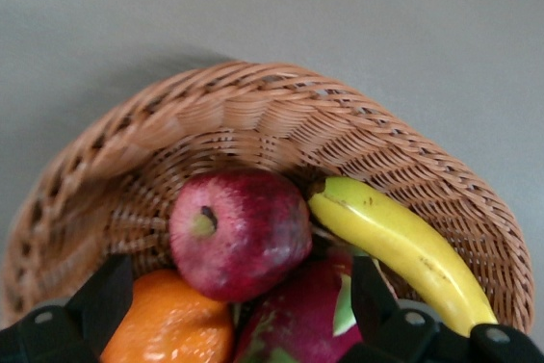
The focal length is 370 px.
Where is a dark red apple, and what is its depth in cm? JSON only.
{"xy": [237, 233], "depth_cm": 17.8}
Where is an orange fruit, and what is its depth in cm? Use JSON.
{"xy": [169, 324], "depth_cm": 18.7}
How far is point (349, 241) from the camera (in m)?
0.240
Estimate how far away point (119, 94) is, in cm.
22.4
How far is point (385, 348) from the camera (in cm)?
9.0
